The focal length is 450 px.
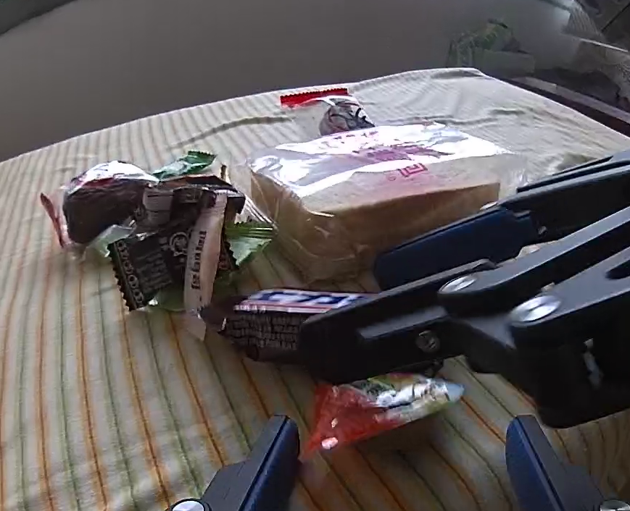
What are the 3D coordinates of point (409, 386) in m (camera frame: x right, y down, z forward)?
(0.025, 0.035, 0.114)

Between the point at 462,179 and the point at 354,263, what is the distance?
0.193 feet

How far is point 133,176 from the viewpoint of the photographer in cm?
20.5

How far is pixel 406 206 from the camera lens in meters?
0.17

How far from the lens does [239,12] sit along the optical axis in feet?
2.32

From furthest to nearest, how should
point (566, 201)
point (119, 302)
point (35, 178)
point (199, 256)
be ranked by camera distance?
point (35, 178) → point (119, 302) → point (199, 256) → point (566, 201)

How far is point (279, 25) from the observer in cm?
75.0

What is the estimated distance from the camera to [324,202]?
0.530 ft

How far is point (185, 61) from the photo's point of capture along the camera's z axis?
715 millimetres

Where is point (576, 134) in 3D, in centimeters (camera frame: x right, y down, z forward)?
(24.6, -12.6, 37.0)

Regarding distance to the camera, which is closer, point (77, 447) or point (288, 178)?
point (77, 447)

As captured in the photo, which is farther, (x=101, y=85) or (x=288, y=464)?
(x=101, y=85)

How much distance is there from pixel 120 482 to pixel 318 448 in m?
0.06

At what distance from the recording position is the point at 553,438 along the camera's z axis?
0.11 metres

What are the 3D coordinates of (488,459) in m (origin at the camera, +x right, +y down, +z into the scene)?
(0.046, 0.056, 0.107)

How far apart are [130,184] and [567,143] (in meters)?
0.35

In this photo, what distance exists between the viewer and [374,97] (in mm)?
415

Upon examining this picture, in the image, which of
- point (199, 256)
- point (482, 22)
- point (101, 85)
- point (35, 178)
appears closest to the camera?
point (199, 256)

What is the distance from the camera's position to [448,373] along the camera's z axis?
133 mm

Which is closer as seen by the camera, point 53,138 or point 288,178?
point 288,178

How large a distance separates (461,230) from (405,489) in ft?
0.27

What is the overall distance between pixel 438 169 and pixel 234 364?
0.380 ft

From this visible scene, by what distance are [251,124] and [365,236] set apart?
219 millimetres
